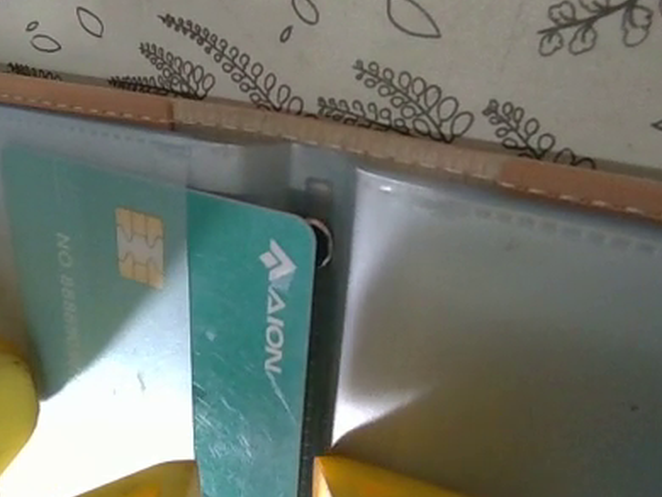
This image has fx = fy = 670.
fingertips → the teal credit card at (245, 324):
0.025 m.
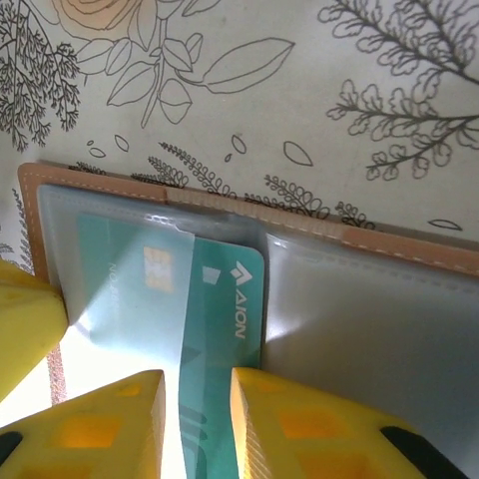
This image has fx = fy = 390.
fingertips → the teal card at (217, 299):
0.021 m.
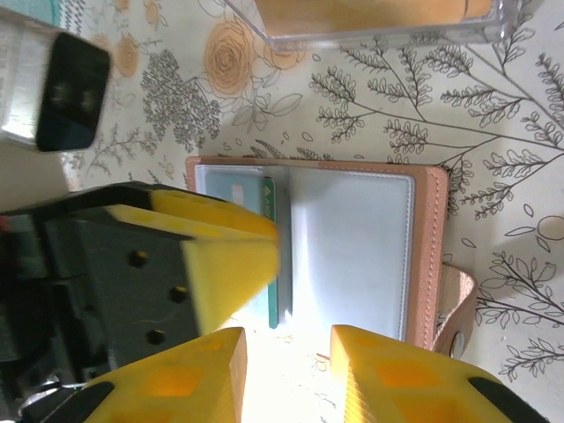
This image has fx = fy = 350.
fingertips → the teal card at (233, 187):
0.116 m.
